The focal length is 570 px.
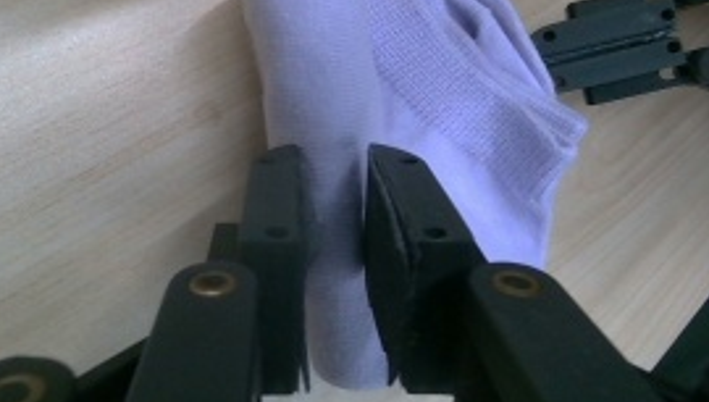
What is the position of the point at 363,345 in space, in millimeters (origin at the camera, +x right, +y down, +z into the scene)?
(1, 26, 105)

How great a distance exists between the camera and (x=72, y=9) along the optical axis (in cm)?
11.1

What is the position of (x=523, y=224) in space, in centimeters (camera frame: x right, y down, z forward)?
(3.7, 0.5, 13.3)

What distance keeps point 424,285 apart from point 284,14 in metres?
0.05

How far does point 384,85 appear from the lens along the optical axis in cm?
12.3

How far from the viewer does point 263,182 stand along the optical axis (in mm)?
89

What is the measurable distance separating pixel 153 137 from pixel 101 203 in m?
0.02

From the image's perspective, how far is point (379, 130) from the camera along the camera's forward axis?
110 mm

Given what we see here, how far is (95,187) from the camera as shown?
11.4cm

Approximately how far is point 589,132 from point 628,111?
0.02 metres

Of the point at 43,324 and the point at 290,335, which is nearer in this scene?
the point at 290,335

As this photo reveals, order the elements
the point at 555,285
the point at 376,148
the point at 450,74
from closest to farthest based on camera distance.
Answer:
the point at 555,285 → the point at 376,148 → the point at 450,74

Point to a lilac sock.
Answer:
[405, 119]

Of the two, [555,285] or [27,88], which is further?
[27,88]

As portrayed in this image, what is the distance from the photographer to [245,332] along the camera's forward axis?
0.206 ft

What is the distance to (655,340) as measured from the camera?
21.7 centimetres

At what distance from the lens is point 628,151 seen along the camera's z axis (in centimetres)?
20.9

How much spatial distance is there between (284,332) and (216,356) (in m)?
0.02
